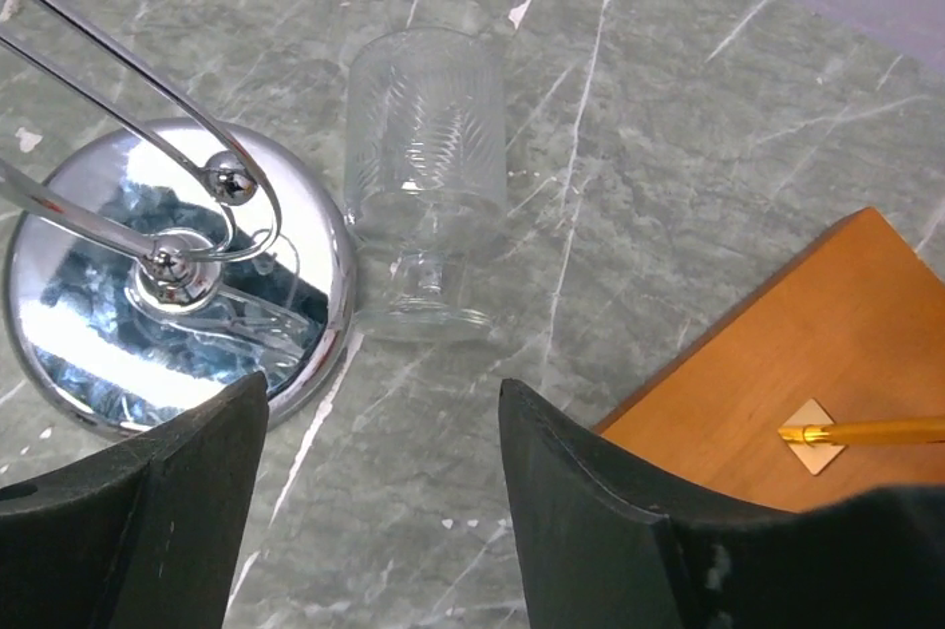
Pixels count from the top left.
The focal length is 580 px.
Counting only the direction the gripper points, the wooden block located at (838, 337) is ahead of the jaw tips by 3.3in.
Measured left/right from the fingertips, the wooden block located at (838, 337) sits 8.2in to the right.
